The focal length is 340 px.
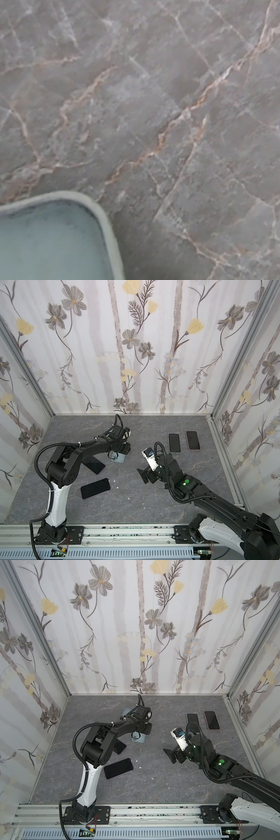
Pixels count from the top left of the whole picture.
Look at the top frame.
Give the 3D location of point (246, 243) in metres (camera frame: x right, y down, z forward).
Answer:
(0.035, 0.032, 0.106)

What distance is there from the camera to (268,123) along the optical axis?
11.4 centimetres

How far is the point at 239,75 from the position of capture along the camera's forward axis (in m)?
0.117

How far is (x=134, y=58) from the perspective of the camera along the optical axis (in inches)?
4.54

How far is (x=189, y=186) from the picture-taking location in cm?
10.9

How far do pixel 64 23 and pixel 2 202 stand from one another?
5.6 centimetres

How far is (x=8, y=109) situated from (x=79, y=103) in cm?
2.1

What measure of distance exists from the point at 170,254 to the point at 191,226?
0.035 feet

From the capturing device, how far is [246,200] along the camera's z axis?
0.357 ft

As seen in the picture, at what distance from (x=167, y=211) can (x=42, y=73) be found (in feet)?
0.185

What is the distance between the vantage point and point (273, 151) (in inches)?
4.43

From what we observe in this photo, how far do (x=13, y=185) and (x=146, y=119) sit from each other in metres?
0.045

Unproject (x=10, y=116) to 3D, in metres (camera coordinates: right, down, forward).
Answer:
(-0.038, -0.006, 0.109)

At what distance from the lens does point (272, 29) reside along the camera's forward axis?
0.121m

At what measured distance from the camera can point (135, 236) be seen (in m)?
0.105

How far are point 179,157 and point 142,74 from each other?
2.8 cm

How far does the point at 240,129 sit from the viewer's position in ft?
0.372

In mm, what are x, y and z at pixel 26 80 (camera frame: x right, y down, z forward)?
(-34, -16, 112)
